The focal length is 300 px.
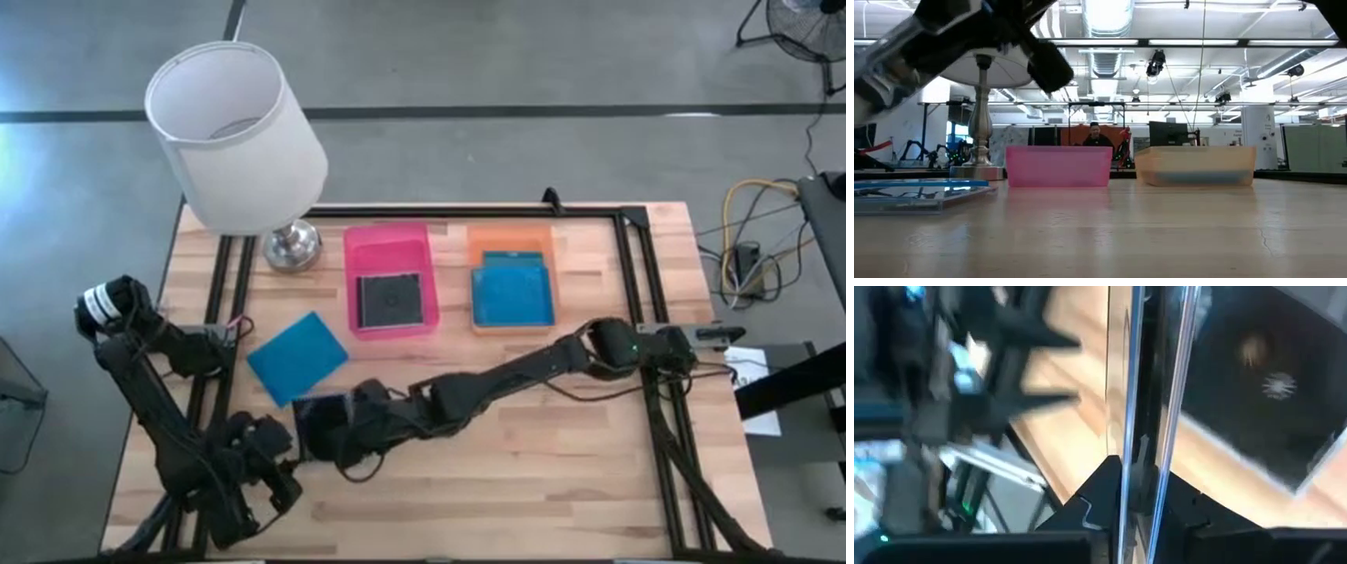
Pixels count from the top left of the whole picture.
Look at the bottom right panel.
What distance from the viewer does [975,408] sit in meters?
0.16

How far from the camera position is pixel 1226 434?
0.20 metres

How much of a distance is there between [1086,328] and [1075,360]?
0.03 m

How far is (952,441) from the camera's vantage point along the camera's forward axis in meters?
0.15

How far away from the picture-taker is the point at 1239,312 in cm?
18.5

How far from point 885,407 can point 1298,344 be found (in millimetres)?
218

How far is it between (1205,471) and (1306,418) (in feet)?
0.23

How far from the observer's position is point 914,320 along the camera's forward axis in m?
0.15

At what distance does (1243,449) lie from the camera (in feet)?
0.62

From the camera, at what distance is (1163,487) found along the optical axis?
76 millimetres

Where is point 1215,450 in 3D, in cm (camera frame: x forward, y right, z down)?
(20.2, 7.9, 1.8)

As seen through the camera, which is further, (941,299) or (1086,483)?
(941,299)

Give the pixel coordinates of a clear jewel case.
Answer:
[1137,367]

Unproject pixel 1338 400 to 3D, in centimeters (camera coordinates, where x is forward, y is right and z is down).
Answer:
(15.2, 12.5, -1.3)

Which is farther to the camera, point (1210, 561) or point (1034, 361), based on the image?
point (1034, 361)

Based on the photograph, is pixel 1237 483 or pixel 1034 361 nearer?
pixel 1237 483

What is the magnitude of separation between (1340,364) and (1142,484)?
13.9 centimetres

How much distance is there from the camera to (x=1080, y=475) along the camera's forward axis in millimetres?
309
